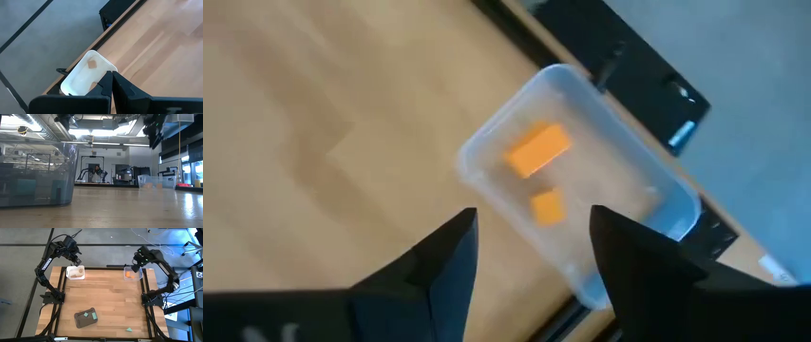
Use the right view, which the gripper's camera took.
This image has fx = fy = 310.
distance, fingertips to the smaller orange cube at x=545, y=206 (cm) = 21.2
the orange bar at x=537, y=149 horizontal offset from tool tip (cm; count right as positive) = +2.2
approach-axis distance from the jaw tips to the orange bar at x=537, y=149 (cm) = 20.9
